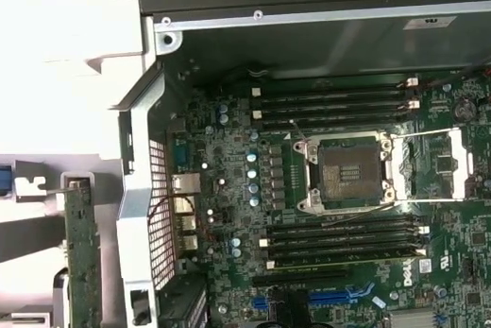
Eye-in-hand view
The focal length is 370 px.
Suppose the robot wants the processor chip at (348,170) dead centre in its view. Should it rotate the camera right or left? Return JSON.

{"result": "right"}

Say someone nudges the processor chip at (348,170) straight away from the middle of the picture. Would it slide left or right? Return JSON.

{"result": "right"}

